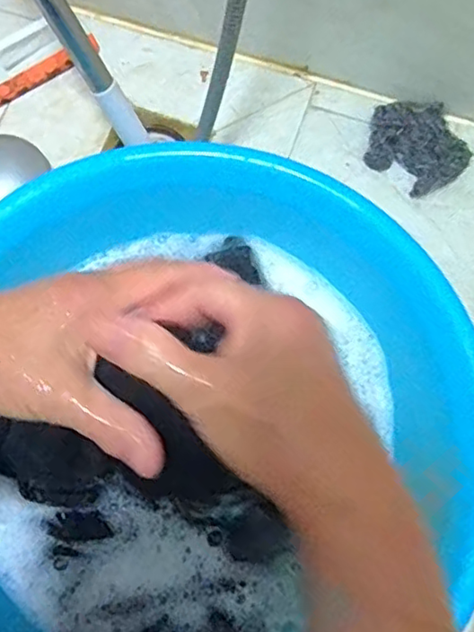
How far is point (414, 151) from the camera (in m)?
0.594
